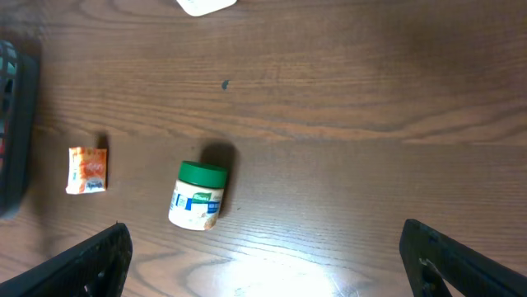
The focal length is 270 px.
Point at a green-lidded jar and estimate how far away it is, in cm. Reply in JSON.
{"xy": [202, 180], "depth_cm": 35.0}
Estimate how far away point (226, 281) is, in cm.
39.5
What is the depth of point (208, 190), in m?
0.353
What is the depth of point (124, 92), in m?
0.472
